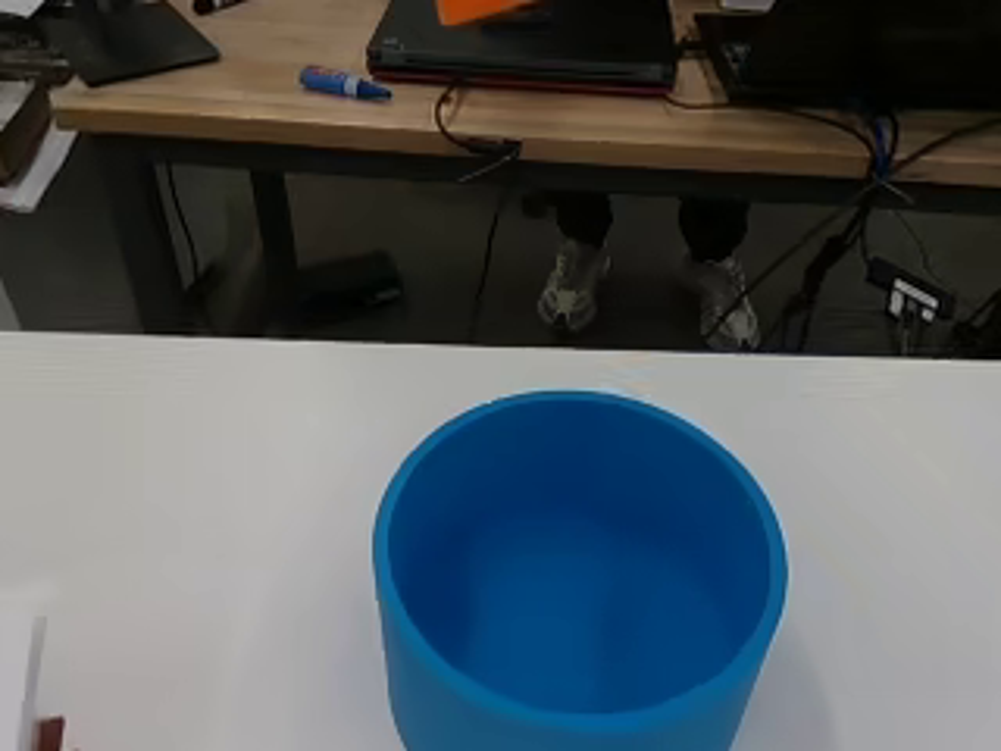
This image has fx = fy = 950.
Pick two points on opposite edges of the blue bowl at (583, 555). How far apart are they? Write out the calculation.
True size ≈ 16.0 cm
Opposite edges: (376, 571), (786, 571)
Size in the image = 786 - 376 = 410 px
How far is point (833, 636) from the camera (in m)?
0.474
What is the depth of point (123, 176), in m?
1.171
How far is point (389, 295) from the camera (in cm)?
209.8
